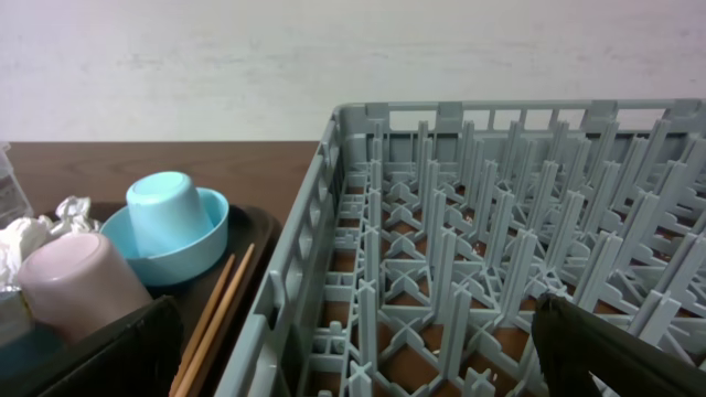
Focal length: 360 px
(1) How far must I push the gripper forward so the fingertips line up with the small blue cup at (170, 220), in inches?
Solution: About 8.0 in, forward only.
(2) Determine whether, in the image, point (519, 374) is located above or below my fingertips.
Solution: In the image, point (519, 374) is below the fingertips.
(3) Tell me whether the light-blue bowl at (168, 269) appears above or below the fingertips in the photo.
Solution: In the photo, the light-blue bowl at (168, 269) is above the fingertips.
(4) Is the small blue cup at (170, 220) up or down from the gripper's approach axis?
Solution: For pointing at the small blue cup at (170, 220), the required vertical shift in gripper coordinates is down.
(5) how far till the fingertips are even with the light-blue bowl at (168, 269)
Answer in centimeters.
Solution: About 19.4 cm along the axis.
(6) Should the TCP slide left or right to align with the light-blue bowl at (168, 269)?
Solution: From what I can see, left.
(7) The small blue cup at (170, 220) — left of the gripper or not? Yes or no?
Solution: yes
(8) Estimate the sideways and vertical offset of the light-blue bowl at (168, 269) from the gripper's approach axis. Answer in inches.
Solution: Move the gripper 6.6 in left and 4.9 in down.
